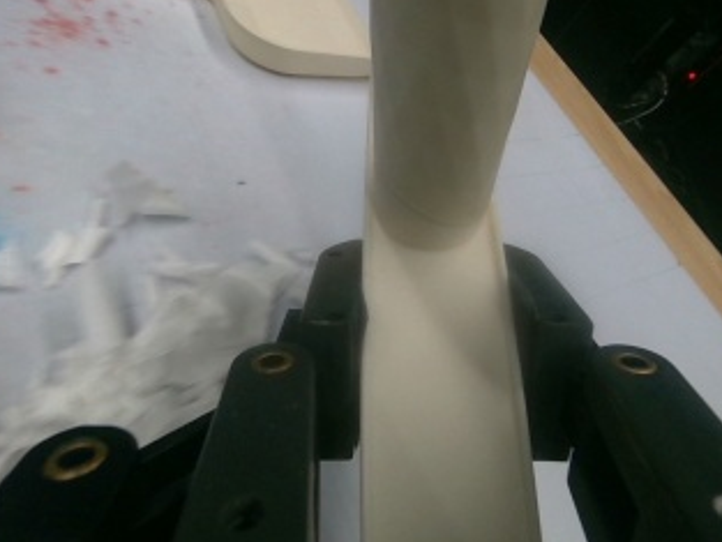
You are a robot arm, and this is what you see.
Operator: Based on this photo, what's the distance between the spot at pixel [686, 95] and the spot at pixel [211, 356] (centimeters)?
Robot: 185.1
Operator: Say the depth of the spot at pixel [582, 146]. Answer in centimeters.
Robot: 37.1
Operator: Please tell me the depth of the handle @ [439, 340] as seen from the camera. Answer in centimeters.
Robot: 8.6
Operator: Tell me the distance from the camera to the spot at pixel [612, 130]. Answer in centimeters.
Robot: 43.9
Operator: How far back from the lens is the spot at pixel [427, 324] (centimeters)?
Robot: 8.7
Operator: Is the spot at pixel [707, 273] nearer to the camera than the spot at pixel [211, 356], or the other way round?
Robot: spot at pixel [211, 356]
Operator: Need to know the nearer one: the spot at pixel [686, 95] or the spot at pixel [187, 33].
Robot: spot at pixel [187, 33]
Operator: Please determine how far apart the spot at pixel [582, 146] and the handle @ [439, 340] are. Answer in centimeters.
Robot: 34.1
